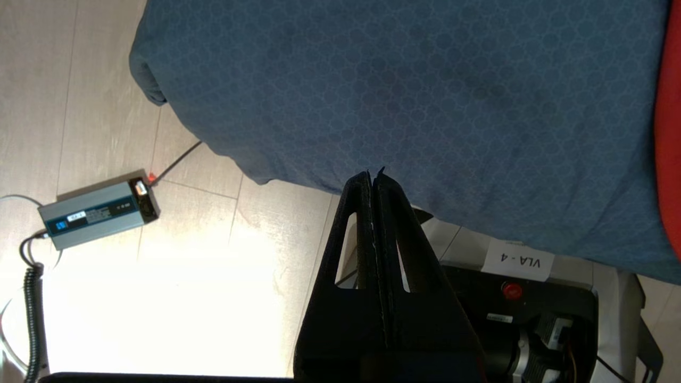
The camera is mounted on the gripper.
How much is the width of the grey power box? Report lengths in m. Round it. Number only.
0.10
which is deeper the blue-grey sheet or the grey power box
grey power box
